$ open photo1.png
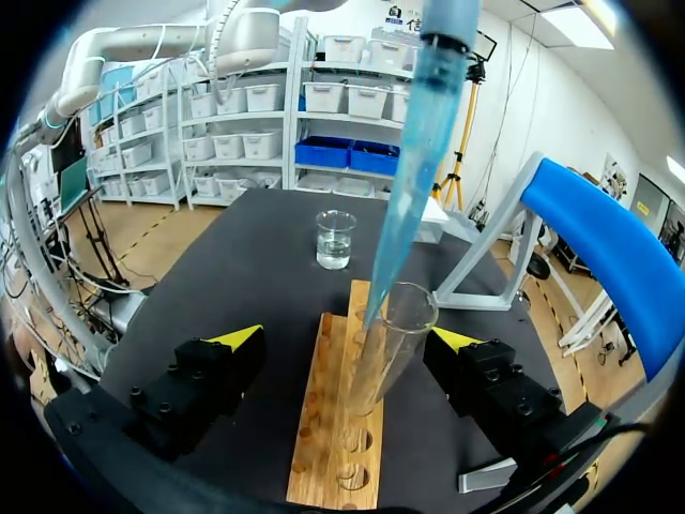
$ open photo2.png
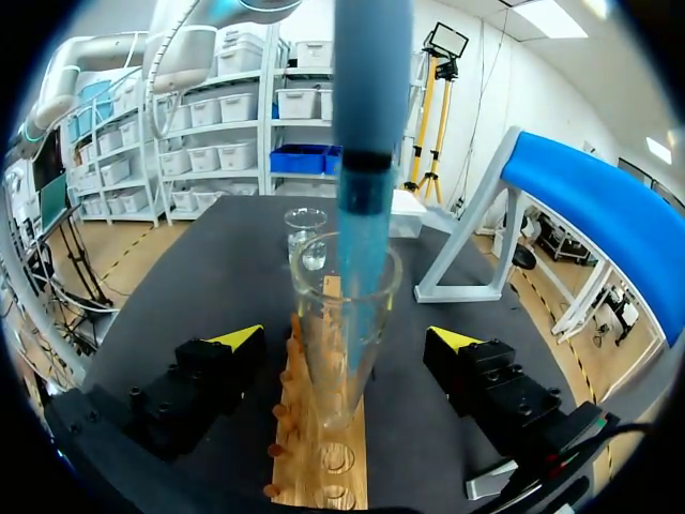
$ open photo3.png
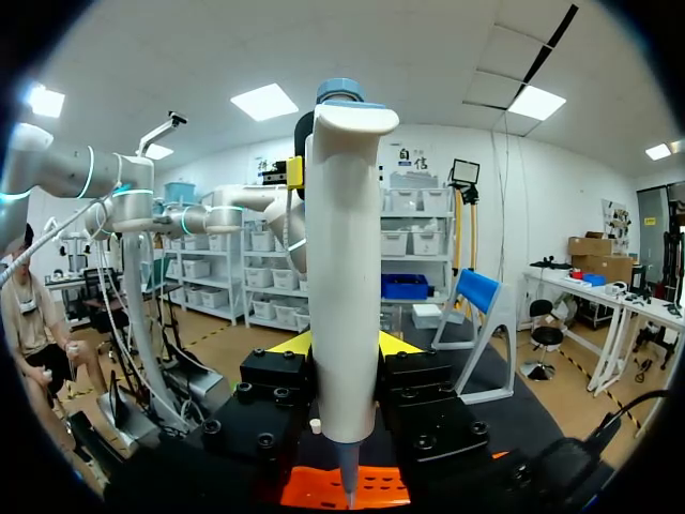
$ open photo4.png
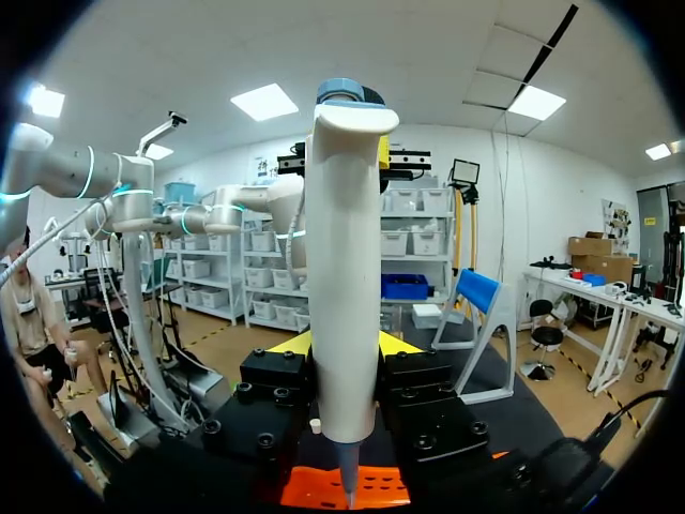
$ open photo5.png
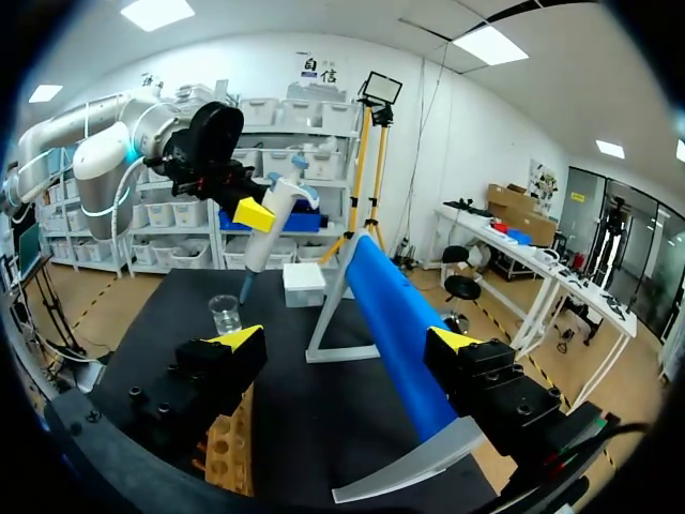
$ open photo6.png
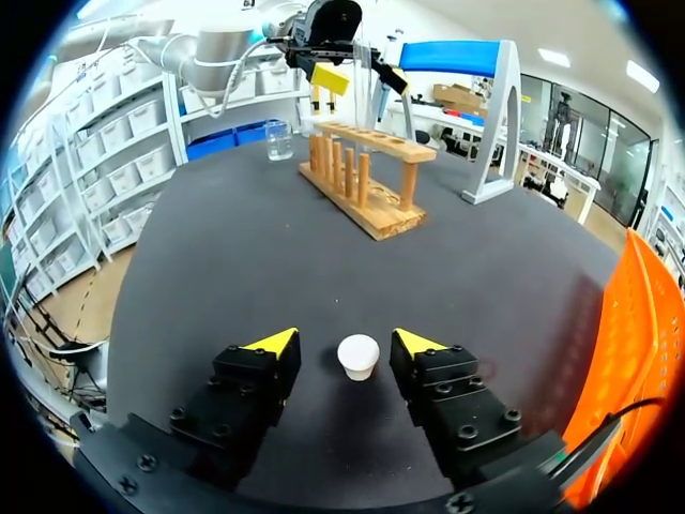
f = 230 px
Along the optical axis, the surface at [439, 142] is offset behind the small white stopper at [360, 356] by 2669 millimeters.
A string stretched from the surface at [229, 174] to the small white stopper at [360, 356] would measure 459 millimeters.
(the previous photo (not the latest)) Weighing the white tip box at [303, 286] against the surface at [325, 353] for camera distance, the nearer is the surface at [325, 353].
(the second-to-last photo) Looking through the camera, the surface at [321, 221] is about 1932 millimeters away.
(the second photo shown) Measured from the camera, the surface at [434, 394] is 197 millimeters away.
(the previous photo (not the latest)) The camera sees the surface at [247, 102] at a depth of 1333 millimeters.
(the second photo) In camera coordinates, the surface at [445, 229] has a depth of 481 millimeters.
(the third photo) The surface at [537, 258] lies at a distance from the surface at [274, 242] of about 3453 millimeters.
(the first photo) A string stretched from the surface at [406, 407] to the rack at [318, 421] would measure 100 millimeters.
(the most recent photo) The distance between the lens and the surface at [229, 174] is 418 millimeters.
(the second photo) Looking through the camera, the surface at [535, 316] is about 1281 millimeters away.
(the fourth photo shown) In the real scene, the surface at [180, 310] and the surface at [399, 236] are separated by 3514 millimeters, point to point.
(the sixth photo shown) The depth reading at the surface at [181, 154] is 1316 millimeters.
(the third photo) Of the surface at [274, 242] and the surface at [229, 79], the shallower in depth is the surface at [229, 79].
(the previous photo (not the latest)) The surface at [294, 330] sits 490 millimeters from the camera.
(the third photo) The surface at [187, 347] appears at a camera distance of 1801 millimeters.
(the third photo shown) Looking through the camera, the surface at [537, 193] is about 2221 millimeters away.
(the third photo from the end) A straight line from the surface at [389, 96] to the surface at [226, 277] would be 3232 millimeters long.
